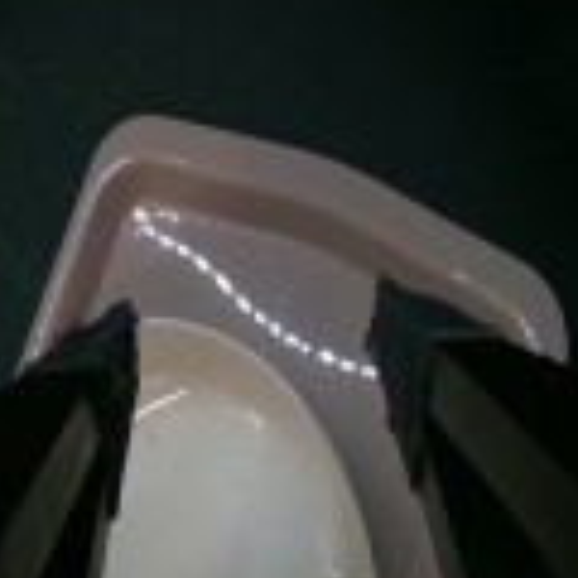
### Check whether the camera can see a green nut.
no

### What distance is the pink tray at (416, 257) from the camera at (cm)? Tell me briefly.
Approximately 23.9 cm.

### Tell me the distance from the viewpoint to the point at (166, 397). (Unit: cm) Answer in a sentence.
The point at (166, 397) sits about 23.8 cm away.

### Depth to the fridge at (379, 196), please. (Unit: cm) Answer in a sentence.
I can't find the fridge in this picture.

